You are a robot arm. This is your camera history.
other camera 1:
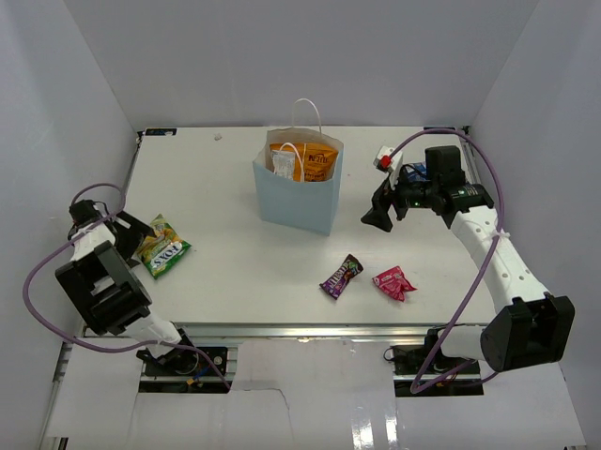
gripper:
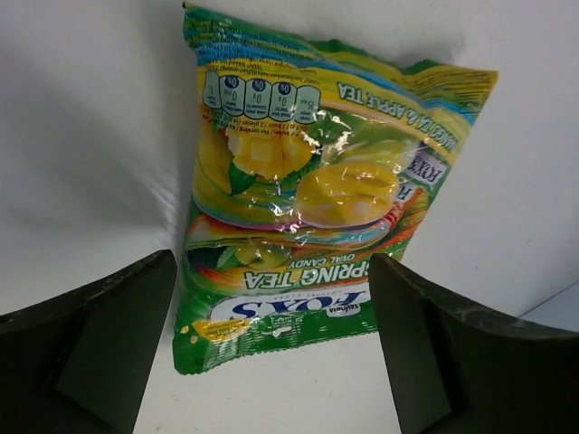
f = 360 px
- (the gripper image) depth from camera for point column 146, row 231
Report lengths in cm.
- 16.1cm.
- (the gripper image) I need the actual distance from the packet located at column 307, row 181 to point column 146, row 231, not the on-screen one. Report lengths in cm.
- 7.9cm.
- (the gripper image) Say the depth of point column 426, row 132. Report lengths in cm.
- 14.4cm.
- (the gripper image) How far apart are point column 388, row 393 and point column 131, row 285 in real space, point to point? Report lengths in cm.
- 31.9cm.
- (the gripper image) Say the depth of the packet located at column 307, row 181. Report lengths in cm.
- 13.4cm.
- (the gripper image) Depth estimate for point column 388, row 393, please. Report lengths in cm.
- 34.7cm.
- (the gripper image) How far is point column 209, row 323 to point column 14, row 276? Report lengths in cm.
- 8.7cm.
